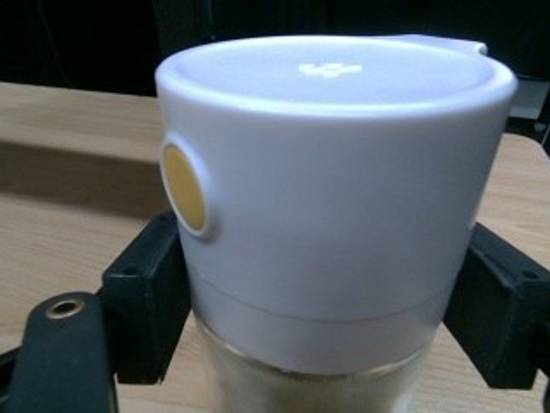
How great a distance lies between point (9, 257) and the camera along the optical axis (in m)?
0.215

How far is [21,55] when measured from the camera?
1.049m

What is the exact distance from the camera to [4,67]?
1.020 meters

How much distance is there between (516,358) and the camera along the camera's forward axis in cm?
6.9

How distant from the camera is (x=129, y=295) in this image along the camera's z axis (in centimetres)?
6.8

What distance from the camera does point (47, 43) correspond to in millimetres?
1101

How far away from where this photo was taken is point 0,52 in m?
0.999
